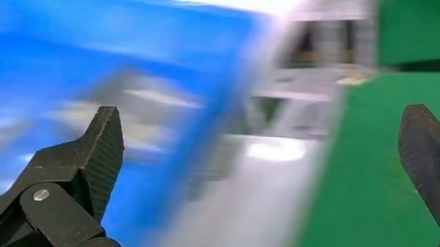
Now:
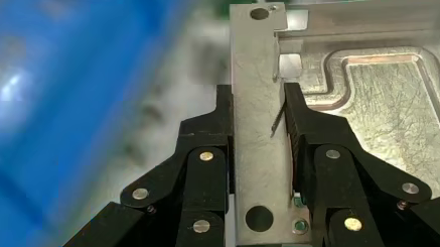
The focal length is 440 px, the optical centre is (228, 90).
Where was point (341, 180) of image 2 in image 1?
on the gripper
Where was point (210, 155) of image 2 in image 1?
on the gripper
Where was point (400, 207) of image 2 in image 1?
on the gripper
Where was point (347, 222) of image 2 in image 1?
on the gripper
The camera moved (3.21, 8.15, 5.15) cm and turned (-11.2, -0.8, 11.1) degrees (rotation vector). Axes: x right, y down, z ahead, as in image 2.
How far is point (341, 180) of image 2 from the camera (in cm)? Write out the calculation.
Match in image 1: it moves with the camera, so can't triangulate
Depth by eye ≈ 11.0 cm
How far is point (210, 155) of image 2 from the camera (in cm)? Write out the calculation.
Match in image 1: it moves with the camera, so can't triangulate
Depth by eye ≈ 12.2 cm
